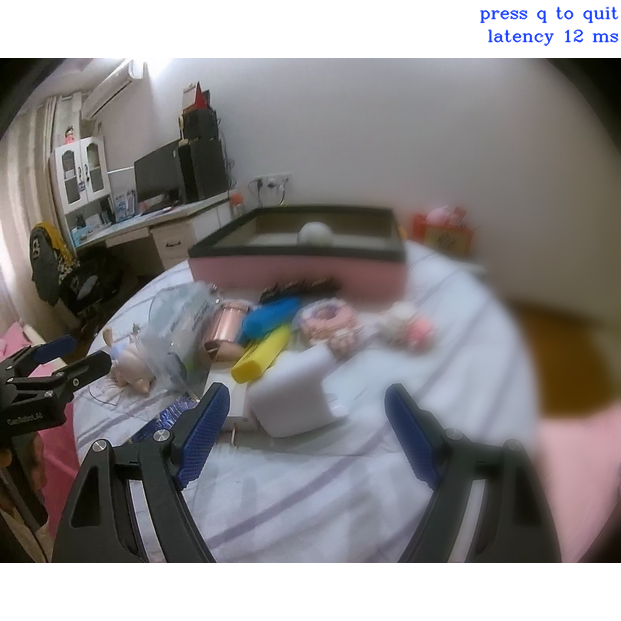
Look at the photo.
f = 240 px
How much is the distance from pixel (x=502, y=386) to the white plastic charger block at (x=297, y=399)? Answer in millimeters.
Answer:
approximately 172 mm
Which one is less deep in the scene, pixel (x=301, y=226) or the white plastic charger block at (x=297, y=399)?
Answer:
the white plastic charger block at (x=297, y=399)
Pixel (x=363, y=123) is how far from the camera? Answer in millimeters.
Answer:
approximately 939 mm
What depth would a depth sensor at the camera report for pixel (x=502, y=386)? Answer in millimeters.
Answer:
approximately 146 mm
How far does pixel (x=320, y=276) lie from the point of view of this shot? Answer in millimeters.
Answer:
approximately 260 mm
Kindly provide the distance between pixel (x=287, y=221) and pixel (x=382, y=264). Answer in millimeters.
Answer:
approximately 288 mm
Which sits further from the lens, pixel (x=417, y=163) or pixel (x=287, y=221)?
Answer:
pixel (x=417, y=163)
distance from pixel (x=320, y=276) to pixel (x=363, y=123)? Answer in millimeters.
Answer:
approximately 1283 mm
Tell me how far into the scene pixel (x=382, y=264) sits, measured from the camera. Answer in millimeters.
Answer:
approximately 234 mm
